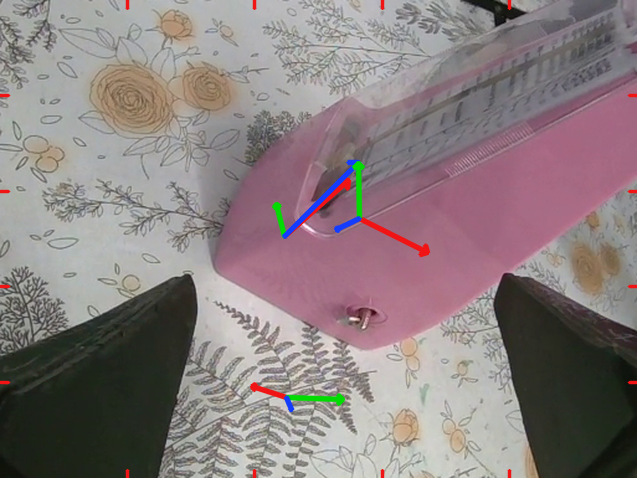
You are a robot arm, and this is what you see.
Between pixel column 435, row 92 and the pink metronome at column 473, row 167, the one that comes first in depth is the pink metronome at column 473, row 167.
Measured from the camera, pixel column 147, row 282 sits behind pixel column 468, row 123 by 68 mm.
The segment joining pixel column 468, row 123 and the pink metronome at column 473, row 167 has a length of 16 mm.
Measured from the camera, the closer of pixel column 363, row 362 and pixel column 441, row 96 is pixel column 441, row 96.
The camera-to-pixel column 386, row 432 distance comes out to 282 mm.
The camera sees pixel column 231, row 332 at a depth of 256 mm.
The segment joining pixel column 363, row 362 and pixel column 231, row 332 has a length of 76 mm.
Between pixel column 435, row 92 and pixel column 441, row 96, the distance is 7 mm.
